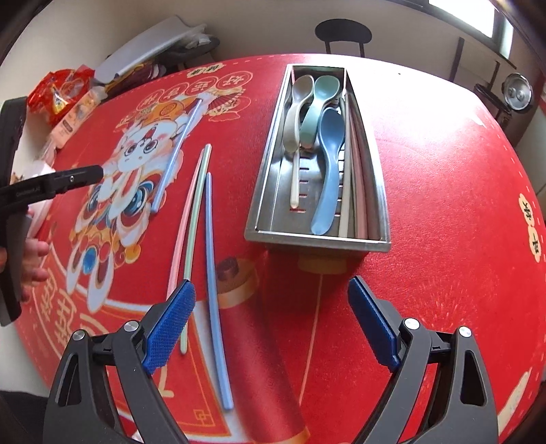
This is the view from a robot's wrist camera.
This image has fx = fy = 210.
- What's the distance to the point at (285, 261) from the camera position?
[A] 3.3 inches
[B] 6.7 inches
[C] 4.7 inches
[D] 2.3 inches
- [B] 6.7 inches
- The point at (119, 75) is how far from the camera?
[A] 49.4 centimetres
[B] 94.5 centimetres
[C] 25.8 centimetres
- [A] 49.4 centimetres
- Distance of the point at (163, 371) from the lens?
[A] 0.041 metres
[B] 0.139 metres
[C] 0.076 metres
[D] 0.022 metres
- [B] 0.139 metres
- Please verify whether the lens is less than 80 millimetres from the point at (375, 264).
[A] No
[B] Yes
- [A] No
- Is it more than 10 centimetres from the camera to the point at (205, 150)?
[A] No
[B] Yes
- [B] Yes
